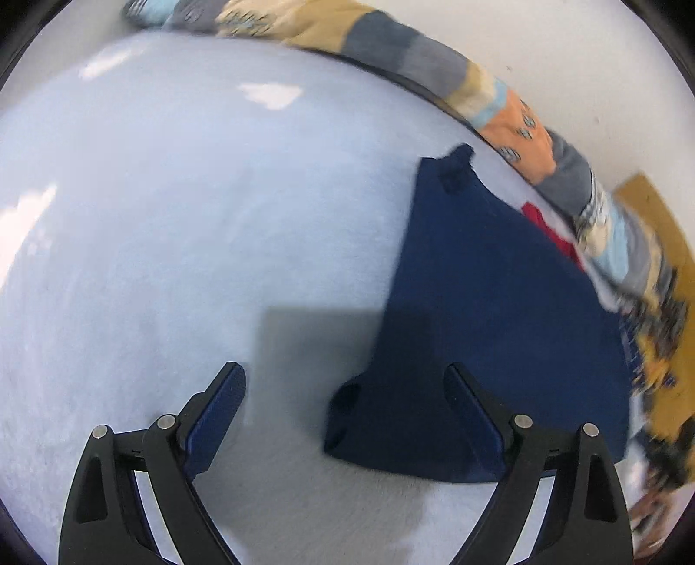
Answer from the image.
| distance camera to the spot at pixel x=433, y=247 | 7.6 in |
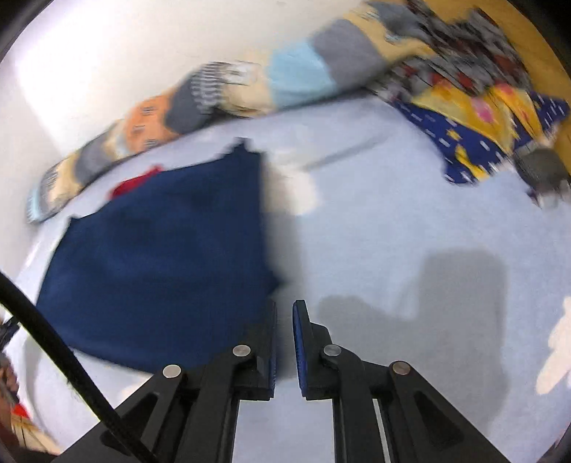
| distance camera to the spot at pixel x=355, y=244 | 7.1 in |
